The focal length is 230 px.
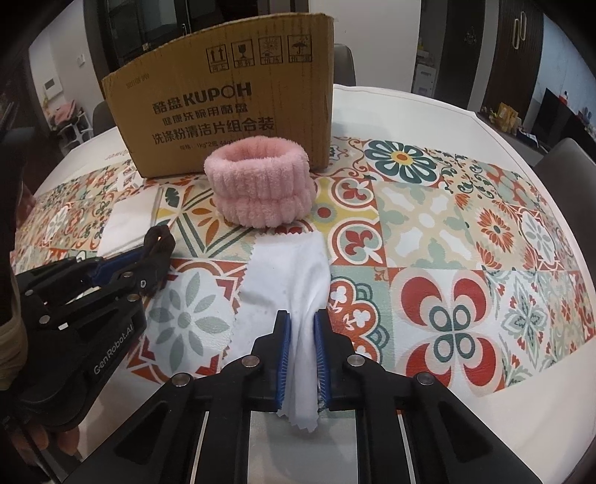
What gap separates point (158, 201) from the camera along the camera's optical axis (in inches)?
7.96

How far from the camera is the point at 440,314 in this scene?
12.9cm

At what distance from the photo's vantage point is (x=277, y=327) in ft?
0.347

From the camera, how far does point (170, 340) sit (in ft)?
0.416

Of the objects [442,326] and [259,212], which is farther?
[259,212]

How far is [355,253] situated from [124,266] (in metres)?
0.164

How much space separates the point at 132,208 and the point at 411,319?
0.274 m

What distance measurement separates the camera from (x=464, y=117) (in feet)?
1.166

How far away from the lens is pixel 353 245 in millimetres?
163

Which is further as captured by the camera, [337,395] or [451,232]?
[451,232]

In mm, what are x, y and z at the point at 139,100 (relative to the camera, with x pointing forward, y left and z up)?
(138, 153, 147)

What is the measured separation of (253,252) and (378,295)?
0.297 feet

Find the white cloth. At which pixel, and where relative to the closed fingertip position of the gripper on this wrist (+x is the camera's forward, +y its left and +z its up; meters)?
(290, 276), offset (0.018, 0.008, 0.024)

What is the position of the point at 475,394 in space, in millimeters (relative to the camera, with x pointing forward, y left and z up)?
(96, -112, -89)

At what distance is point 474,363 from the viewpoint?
107 millimetres

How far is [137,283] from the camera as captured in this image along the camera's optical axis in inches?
4.39

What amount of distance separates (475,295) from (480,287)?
0.011m

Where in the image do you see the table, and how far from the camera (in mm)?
(447,261), 152 mm

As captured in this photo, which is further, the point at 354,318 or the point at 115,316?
the point at 354,318
